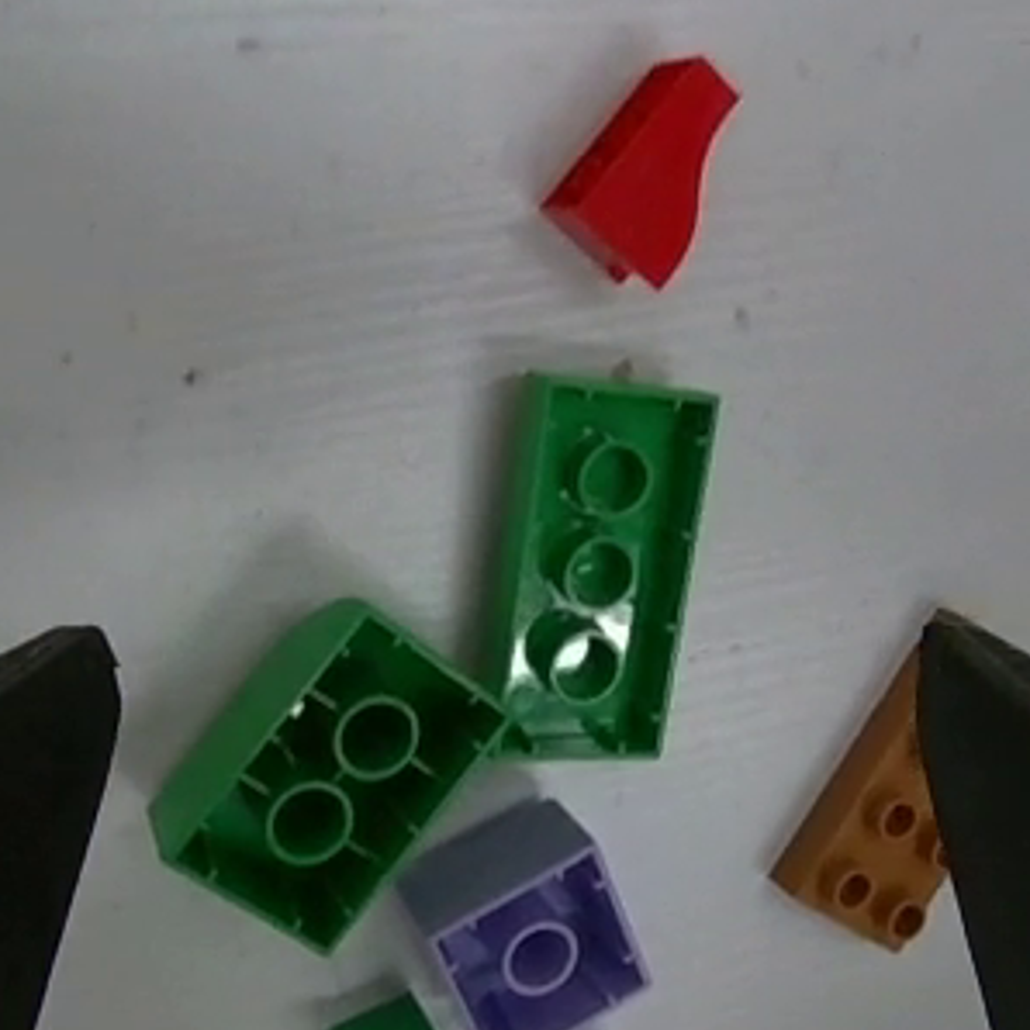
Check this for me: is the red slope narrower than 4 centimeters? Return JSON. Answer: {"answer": true}
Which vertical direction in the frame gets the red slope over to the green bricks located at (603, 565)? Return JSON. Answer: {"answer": "down"}
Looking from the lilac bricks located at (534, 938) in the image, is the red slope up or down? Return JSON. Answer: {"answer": "up"}
